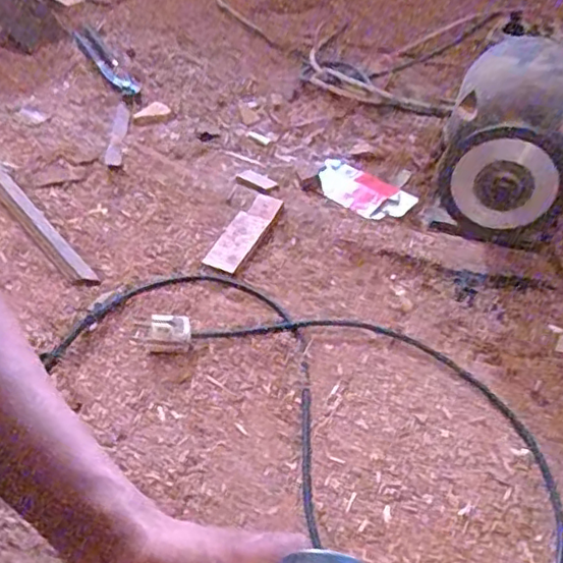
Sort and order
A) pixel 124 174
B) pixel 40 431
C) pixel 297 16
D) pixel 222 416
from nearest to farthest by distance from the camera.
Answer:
pixel 40 431 → pixel 222 416 → pixel 124 174 → pixel 297 16

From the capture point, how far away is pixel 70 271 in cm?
71.5

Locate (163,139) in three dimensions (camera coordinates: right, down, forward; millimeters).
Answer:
(-168, -199, 918)

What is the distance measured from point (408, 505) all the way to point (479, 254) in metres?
0.35

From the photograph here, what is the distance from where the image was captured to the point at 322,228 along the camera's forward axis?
0.77 m

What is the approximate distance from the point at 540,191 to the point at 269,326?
0.981 feet

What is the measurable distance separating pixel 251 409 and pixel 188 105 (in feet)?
1.95

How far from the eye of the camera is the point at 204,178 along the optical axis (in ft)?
2.77

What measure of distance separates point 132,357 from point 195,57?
0.63 m

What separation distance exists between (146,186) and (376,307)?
1.126 feet

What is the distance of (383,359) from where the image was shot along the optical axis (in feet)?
2.08

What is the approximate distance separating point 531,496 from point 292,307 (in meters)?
0.30

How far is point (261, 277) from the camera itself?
0.71 m

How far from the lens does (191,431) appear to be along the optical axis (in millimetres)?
560

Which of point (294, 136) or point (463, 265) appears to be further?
point (294, 136)

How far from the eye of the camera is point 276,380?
60.6cm

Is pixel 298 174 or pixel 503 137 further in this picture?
pixel 298 174

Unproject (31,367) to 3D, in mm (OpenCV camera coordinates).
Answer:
(-141, 48, 352)

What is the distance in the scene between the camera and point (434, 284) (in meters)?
0.71

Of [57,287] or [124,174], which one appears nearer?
[57,287]

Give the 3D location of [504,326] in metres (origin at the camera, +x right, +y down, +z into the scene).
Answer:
(0.235, 0.048, 0.668)

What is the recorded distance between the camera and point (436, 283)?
0.71 metres

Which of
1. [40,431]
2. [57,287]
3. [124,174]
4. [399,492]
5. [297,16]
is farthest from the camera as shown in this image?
[297,16]
